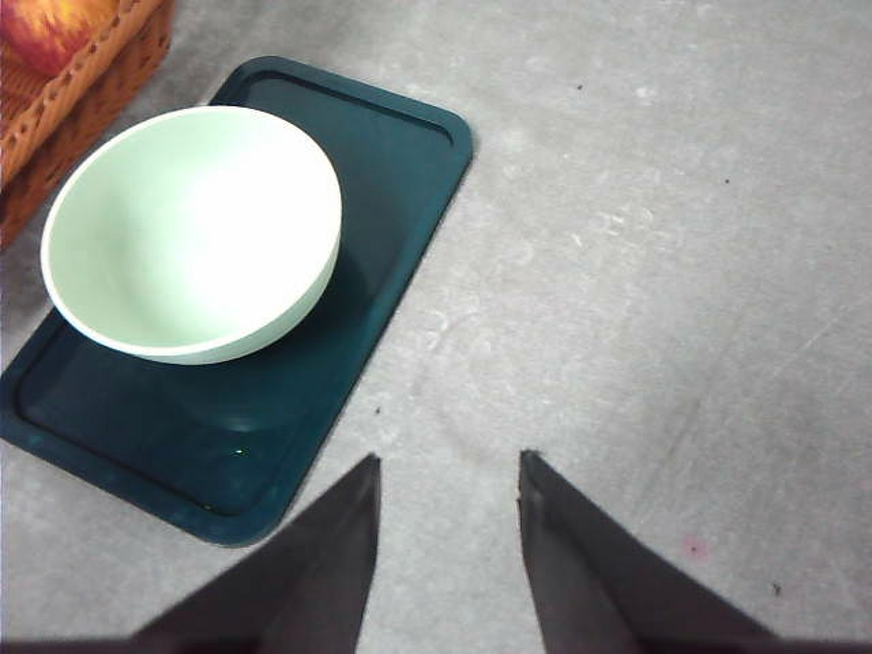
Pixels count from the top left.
Which direction on screen, down or up, brings the tray at <210, 446> to the bowl at <192, 235>? Return JSON.
=> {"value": "up"}
The gripper's maximum opening is 0.1m. Is the bowl at <192, 235> too wide to go between the fingers? Return JSON.
=> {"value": true}
left or right: which way should the bowl at <192, 235> move to be centred horizontally in the shot? Return JSON.
=> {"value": "right"}
In which direction, left or right, would the tray at <210, 446> need to slide to be horizontally centred in this wrist-camera image? Return JSON.
=> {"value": "right"}
